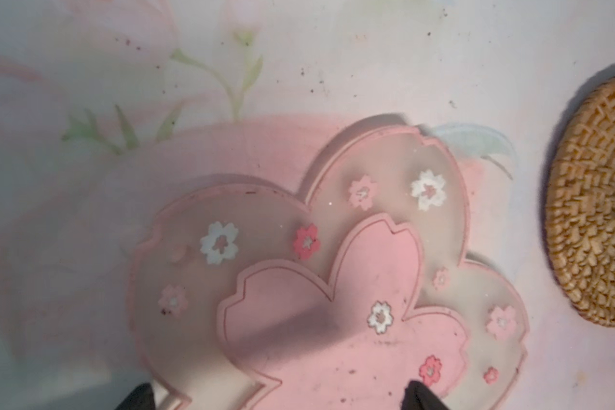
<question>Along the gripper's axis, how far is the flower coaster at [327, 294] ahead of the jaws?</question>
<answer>21 millimeters</answer>
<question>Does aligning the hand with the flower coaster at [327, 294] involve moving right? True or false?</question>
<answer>True</answer>
